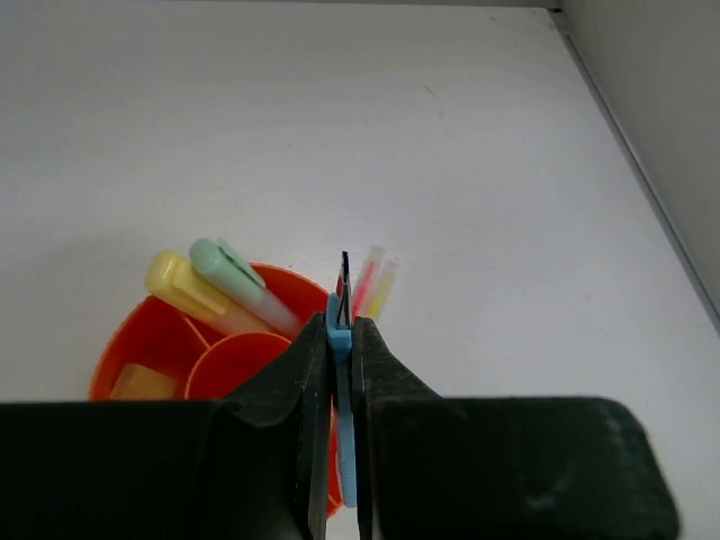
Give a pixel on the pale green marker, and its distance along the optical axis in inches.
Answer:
column 234, row 273, 8.7 in
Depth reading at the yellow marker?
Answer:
Roughly 8.3 in
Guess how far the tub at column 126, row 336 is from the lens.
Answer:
Roughly 8.9 in
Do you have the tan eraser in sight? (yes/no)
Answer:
Yes
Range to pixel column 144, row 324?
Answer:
Roughly 9.3 in
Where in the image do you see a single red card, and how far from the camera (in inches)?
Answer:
Not in the image
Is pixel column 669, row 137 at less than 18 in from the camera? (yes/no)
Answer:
No
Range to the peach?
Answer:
Not visible
